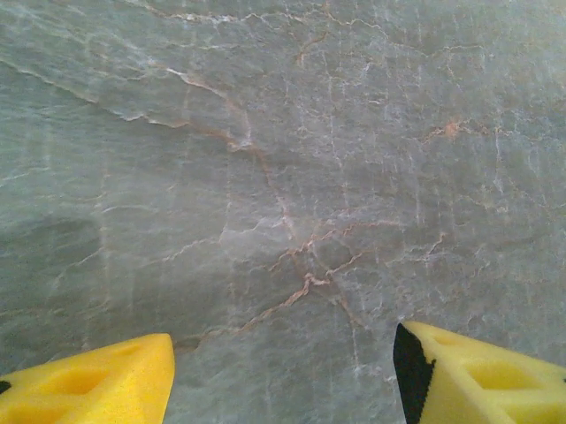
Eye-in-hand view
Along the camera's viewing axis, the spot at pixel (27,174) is 4.1 inches out.
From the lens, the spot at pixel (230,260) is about 5.4 inches away.
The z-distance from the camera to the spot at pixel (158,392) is 3.3 inches.
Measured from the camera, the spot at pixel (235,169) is 5.6 inches away.
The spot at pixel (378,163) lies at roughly 7.4 inches from the camera.
